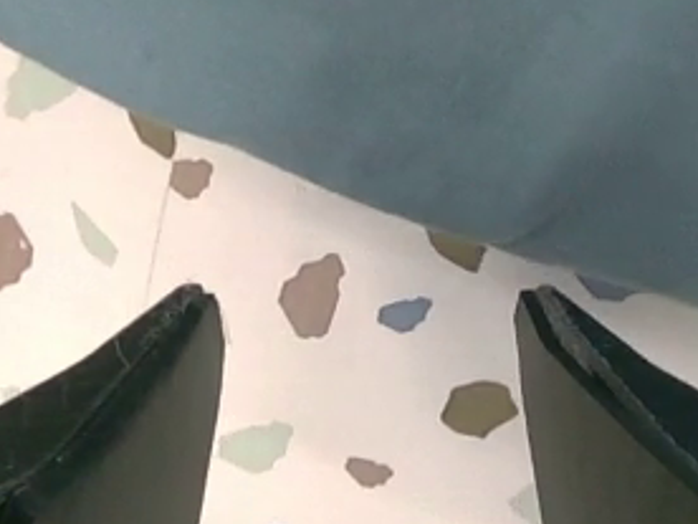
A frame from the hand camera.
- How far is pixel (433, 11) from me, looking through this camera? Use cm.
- Around 15.7 cm.
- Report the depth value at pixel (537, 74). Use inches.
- 6.2 in.
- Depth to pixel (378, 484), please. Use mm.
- 214 mm, roughly.
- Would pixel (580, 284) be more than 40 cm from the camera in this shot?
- nope
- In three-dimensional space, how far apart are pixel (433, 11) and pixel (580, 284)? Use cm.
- That's roughly 5.7 cm.
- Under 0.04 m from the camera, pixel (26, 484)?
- nope
